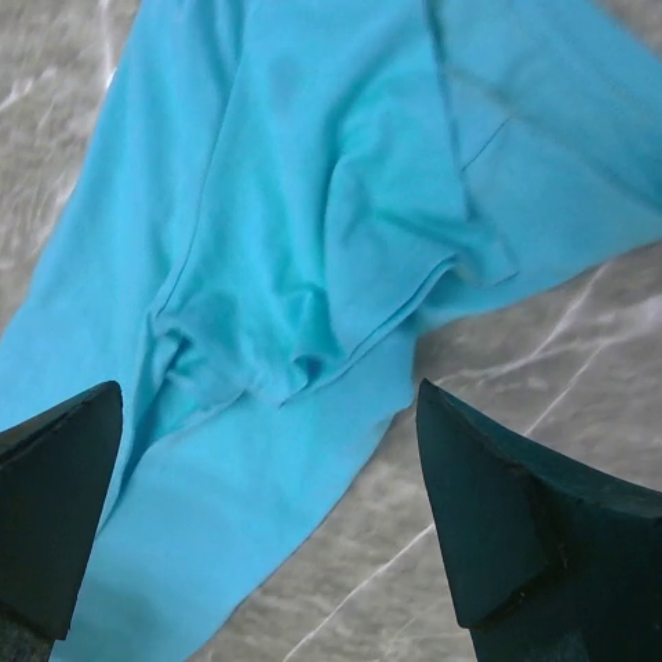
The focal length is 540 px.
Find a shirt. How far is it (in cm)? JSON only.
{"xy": [302, 207], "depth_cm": 24.6}
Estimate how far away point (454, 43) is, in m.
0.217
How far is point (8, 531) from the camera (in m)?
0.090
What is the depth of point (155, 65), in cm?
25.0
